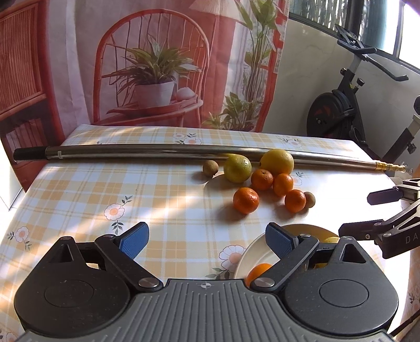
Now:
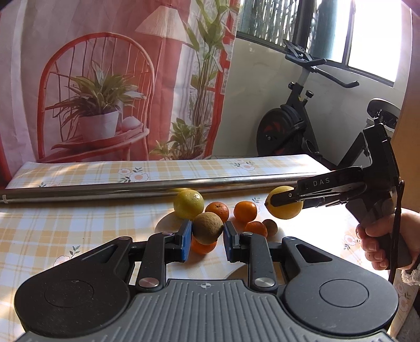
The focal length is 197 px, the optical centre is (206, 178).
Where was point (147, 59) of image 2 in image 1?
[202, 35]
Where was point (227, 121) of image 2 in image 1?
[279, 100]
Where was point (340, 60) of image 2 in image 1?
[391, 52]
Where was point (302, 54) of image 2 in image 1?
[354, 41]
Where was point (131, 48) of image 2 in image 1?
[186, 23]
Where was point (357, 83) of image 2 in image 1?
[406, 78]
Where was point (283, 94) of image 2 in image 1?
[334, 79]
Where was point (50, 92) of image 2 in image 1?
[107, 62]
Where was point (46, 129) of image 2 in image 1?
[102, 95]
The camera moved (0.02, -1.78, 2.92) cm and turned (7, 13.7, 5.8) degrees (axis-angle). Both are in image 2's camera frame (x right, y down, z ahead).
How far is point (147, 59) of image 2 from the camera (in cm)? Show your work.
Match in image 1: (202, 35)
Lens distortion: too large to triangulate
Depth by eye: about 55.1 cm
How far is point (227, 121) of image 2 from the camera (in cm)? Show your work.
Match in image 1: (279, 100)
Lens distortion: too large to triangulate
Depth by eye: about 146.9 cm
